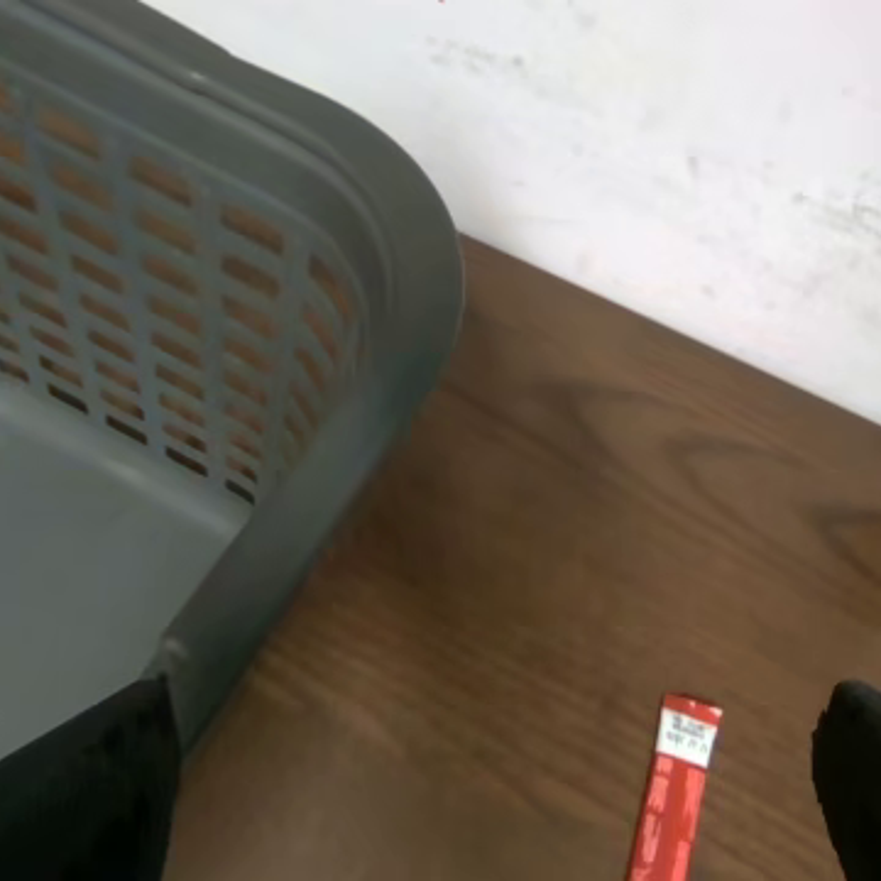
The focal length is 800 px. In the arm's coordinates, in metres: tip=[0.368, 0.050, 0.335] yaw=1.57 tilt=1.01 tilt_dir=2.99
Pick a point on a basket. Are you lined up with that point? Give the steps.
Basket: at (84, 265)
Going straight down, the gripper lands at: (319, 859)
Gap right in the image ≈ -0.130 m
Gap up in the image ≈ 0.208 m
Image right, in the arm's axes = (cos(yaw), sin(yaw)) = (cos(1.57), sin(1.57)) = (0.001, 1.000)
Image up, in the arm's axes = (-sin(yaw), cos(yaw)) = (-1.000, 0.001)
Move = gap right × image right + gap up × image up = -0.130 × (0.001, 1.000) + 0.208 × (-1.000, 0.001) = (-0.208, -0.130) m
Goal = tip + move = (0.368, 0.050) + (-0.208, -0.130) = (0.160, -0.080) m
Length of the move = √((-0.208)² + (-0.130)²) = 0.245 m
Lined up (within 0.02 m)? 0.245 ≥ 0.02, so no
